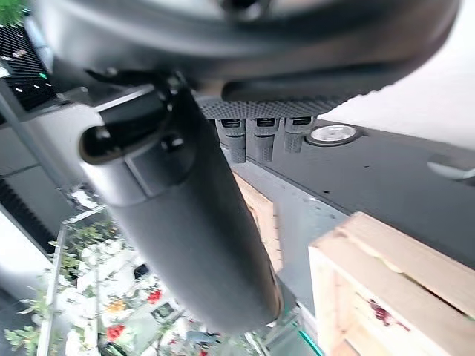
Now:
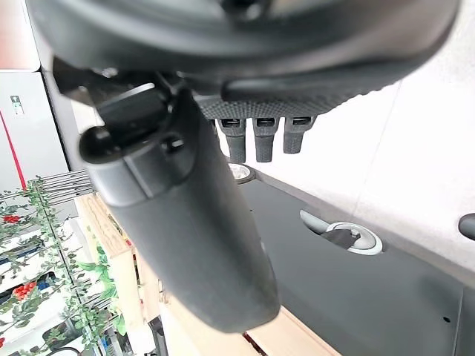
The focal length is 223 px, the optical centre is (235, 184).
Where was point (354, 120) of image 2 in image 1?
out of view
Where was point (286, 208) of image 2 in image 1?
[409, 159]
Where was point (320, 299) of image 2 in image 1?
[471, 245]
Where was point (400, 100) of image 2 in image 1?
out of view
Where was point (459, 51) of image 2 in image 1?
out of view
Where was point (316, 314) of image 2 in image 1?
[468, 259]
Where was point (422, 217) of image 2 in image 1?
out of view
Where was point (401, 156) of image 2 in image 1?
out of view
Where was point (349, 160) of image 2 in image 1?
out of view
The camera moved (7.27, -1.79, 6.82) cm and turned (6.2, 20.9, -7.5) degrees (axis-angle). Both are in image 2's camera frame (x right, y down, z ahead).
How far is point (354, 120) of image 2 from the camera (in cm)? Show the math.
Match in image 1: out of view, so can't triangulate
Depth ≈ 55.0 cm
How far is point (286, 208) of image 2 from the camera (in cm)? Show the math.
Match in image 1: (409, 159)
Lens distortion: small
With the camera's turn undone = (409, 159) rotated by (-6.2, -20.9, 7.5) degrees = (303, 200)
Shift in x = 303 - 286 = 17 px
Pixels from centre = 303 - 235 = 68 px
Depth = (focal length * move right - pixels from centre * move ahead) / shift = (223 * 7.27 - 68 * 6.82) / 17 = (1621.21 - 463.76) / 17 = 1157.45 / 17 = 68.1 cm
